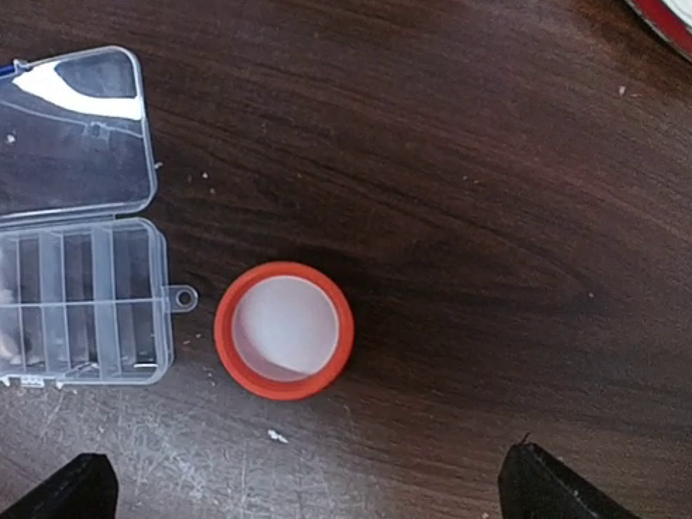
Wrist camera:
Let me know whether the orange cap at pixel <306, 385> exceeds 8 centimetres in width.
No.
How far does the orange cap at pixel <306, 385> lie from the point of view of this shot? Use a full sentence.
Seen from the camera, the orange cap at pixel <306, 385> lies at a depth of 17.0 centimetres.
